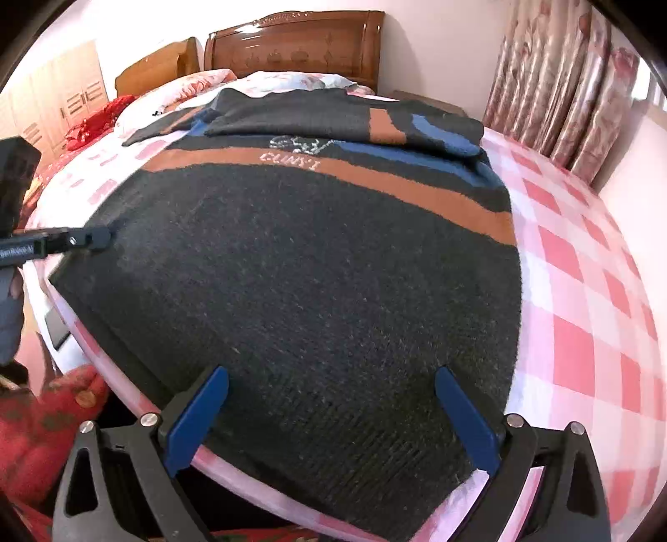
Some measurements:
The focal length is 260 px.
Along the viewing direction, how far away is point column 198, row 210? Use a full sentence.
The distance between the camera and point column 198, row 210 comes out to 6.7 inches.
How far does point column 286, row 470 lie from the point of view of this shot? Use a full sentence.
The range from the camera to point column 286, row 470 is 3.3 inches.
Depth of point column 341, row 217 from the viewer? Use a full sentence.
The distance from the camera to point column 341, row 217 is 6.4 inches.
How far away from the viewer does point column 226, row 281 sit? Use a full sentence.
The camera sees point column 226, row 281 at a depth of 5.3 inches.
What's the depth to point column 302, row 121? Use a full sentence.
Point column 302, row 121 appears at a camera distance of 9.8 inches.
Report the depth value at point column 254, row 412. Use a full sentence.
The camera sees point column 254, row 412 at a depth of 3.9 inches.
